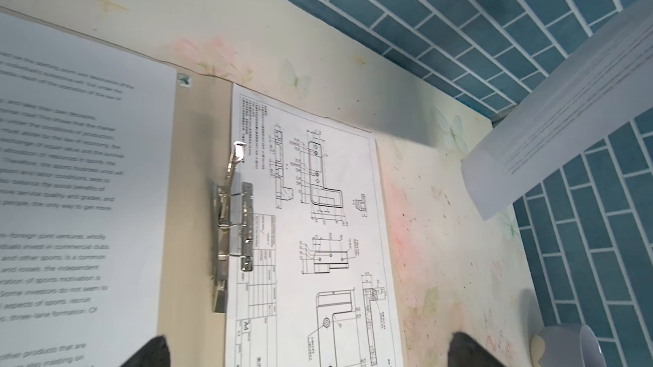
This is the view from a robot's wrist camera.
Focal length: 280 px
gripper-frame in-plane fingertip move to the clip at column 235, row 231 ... Left: 63 mm, then down: 64 mm.
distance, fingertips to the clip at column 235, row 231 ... 172 mm.
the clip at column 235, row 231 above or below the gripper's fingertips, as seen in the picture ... Above.
